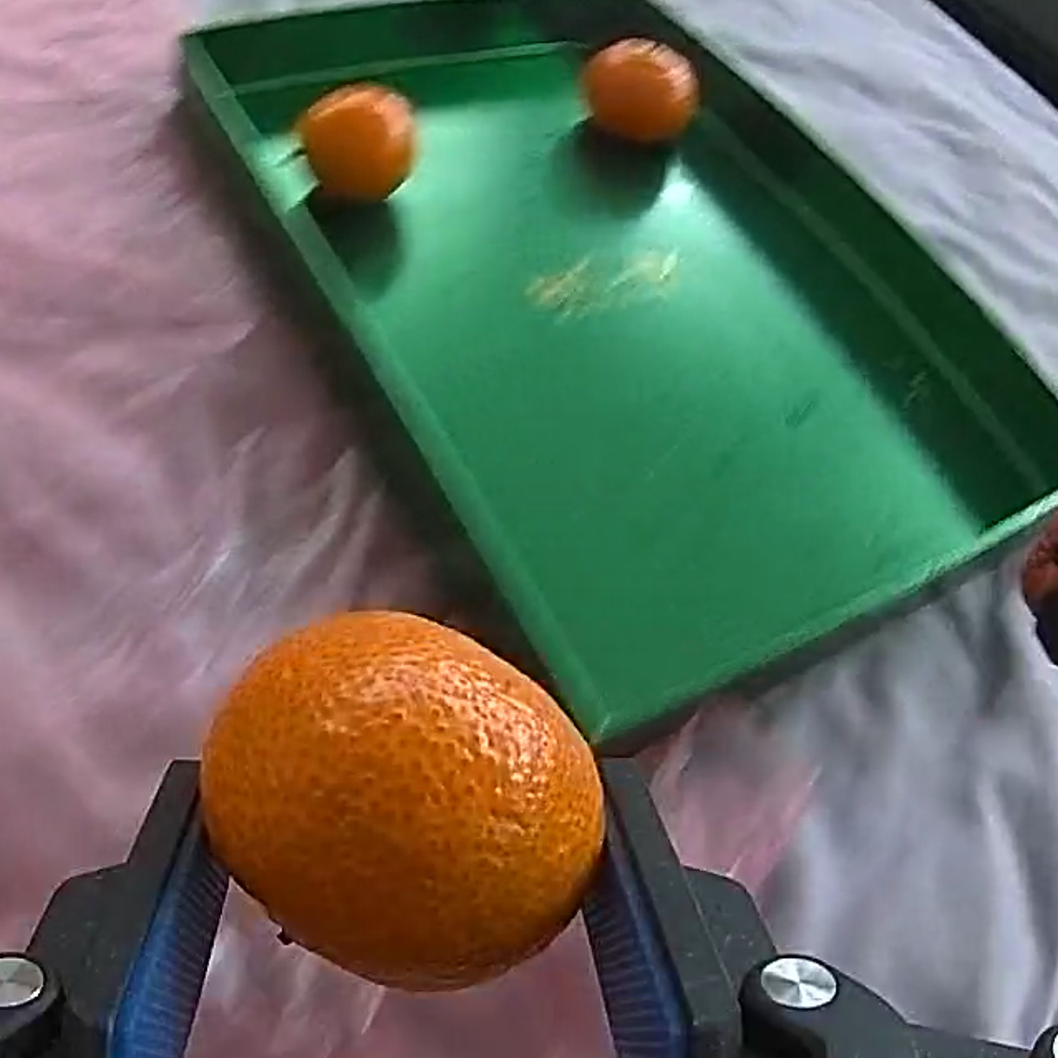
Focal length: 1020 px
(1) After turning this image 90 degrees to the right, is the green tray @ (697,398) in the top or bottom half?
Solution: bottom
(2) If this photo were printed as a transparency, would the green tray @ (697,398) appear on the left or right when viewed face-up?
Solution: right
